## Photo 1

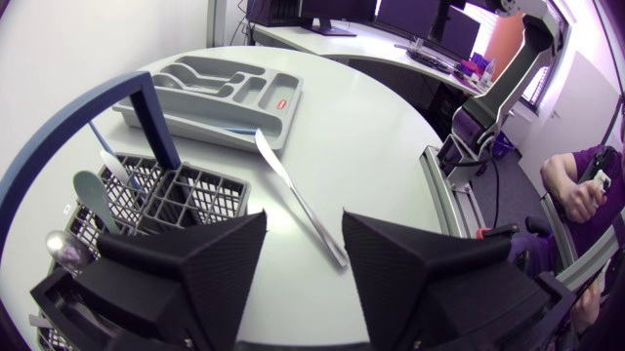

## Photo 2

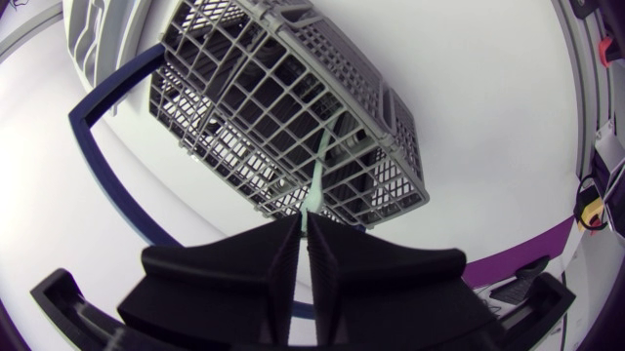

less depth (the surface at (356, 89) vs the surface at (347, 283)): surface at (347, 283)
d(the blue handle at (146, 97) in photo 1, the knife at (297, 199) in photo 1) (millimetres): 231
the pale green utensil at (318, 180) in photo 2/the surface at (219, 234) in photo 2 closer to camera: pale green utensil at (318, 180) in photo 2
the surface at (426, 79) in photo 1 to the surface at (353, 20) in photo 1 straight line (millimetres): 1226
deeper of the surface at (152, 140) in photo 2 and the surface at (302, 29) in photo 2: surface at (152, 140) in photo 2
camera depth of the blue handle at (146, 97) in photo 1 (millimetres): 106
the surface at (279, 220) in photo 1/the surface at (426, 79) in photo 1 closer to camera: surface at (279, 220) in photo 1
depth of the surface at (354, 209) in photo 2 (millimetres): 171
